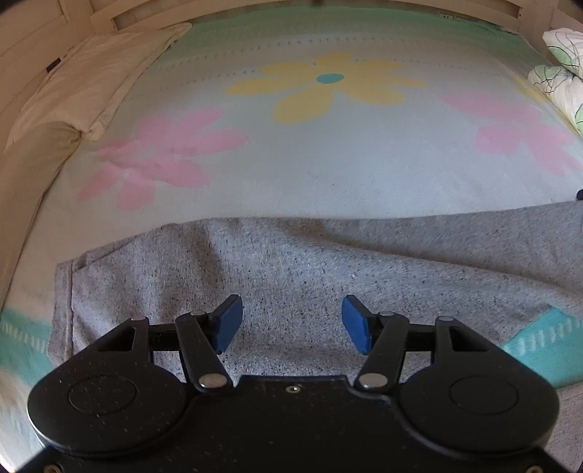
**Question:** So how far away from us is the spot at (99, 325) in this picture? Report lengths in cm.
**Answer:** 20.2

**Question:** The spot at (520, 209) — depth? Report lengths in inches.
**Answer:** 9.5

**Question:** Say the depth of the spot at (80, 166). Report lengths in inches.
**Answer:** 14.9

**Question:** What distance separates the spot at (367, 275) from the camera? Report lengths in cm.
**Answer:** 22.5

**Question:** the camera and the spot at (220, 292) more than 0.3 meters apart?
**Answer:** no

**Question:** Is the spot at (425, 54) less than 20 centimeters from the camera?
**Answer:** no

